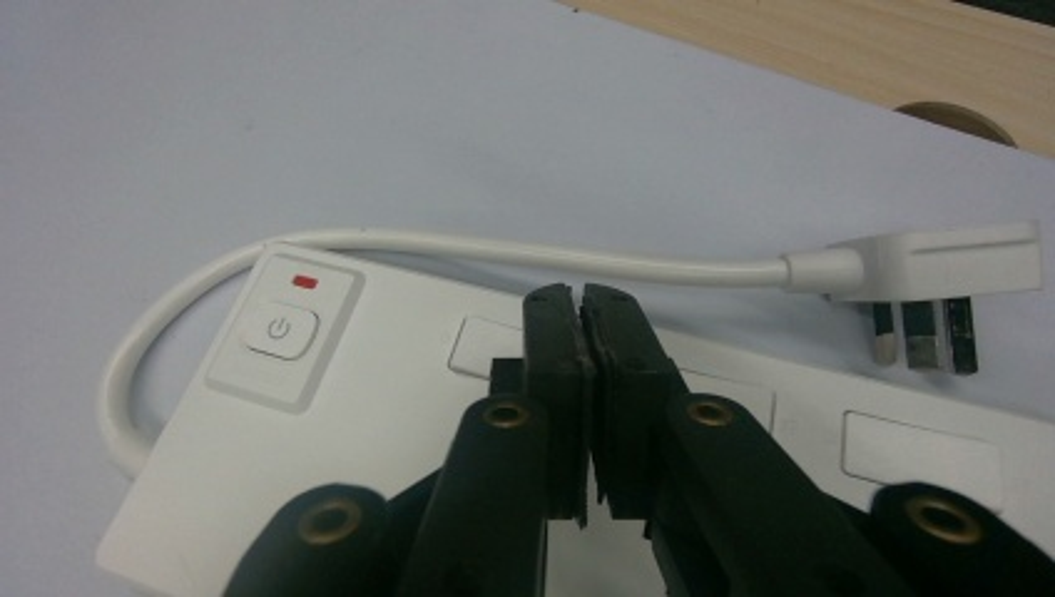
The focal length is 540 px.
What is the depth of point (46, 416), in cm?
15.8
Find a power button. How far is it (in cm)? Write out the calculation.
Location: (279, 329)
Endpoints: (273, 354), (285, 305)
Size in pixels = √((285 − 273)² + (354 − 305)²) = 50 px
Real size ≈ 1.3 cm
Distance from the camera = focal length × real size / size in pixels = 540 × 1.3 / 50 = 14.0 cm
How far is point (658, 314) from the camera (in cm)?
15.8
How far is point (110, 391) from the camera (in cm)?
15.0
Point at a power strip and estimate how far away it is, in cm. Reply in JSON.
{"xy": [339, 379], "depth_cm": 12.9}
